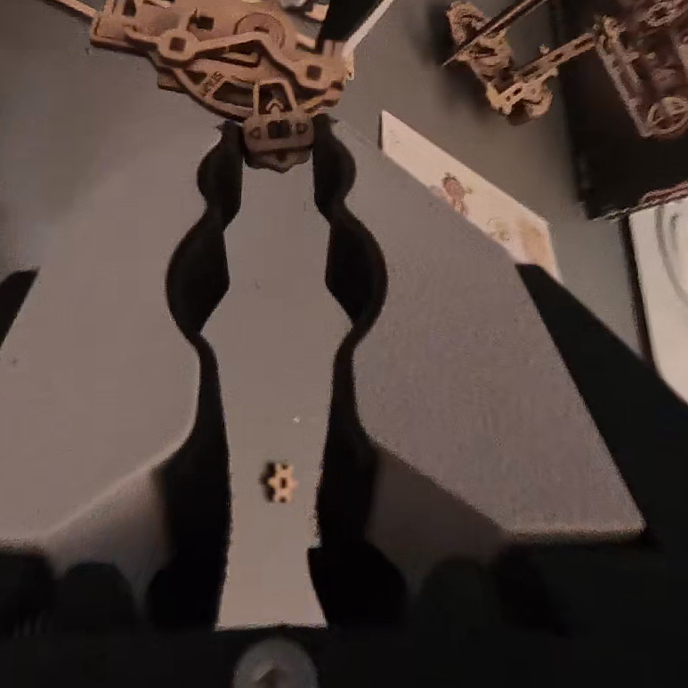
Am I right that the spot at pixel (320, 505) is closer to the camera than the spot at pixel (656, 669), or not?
Nope.
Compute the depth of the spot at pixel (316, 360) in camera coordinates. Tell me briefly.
Roughly 26.1 cm.
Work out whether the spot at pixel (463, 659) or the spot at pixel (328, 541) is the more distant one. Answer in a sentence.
The spot at pixel (328, 541) is deeper.
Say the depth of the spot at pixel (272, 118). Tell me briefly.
Somewhere near 13.9 cm.
